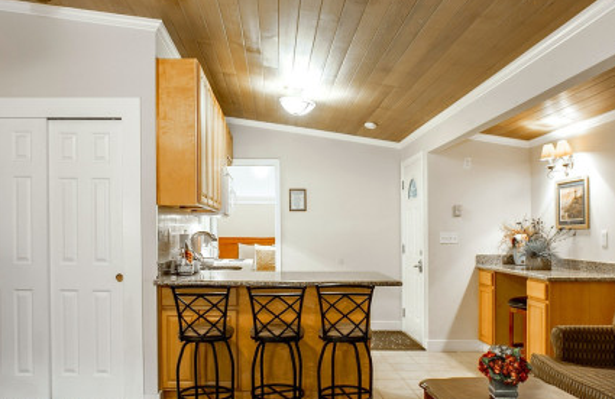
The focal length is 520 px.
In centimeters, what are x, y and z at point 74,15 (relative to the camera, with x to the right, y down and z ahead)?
(-172, -135, 374)

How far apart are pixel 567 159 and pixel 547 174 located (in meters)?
0.41

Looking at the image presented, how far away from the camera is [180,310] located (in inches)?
137

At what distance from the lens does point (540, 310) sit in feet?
15.9

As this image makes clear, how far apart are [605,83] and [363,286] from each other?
2.17 metres

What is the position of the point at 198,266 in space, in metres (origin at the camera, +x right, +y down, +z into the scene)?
(-1.00, 0.62, 4.62)

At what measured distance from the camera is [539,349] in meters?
4.87

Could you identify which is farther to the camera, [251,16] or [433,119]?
[433,119]

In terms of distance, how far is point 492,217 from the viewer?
6.22m

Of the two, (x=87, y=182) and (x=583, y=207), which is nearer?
(x=87, y=182)

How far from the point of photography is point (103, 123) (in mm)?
3787

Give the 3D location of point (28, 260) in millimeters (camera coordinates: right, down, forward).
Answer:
(-2094, 453, 3604)

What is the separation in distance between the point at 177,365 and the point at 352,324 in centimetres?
130

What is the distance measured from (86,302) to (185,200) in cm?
108

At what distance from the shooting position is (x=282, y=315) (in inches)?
150

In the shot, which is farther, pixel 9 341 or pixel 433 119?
pixel 433 119

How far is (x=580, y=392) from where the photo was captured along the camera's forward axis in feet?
10.5

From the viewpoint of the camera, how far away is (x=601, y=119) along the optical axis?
5182 mm

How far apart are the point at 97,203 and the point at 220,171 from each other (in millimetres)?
1662

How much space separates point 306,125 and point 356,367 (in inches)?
147

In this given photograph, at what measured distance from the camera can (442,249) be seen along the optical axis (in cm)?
611
